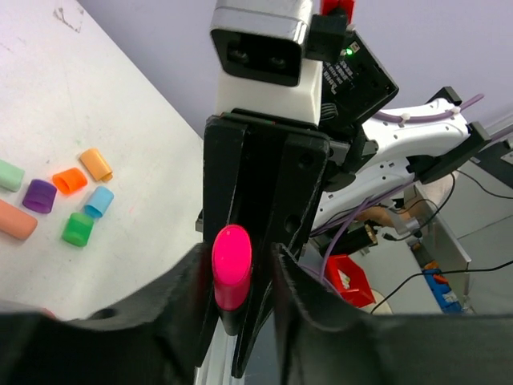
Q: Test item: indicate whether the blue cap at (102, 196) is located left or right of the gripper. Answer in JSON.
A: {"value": "left"}
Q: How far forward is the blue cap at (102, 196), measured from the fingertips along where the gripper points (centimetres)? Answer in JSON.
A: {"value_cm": 17.5}
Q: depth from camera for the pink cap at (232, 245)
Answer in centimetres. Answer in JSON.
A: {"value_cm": 12.3}
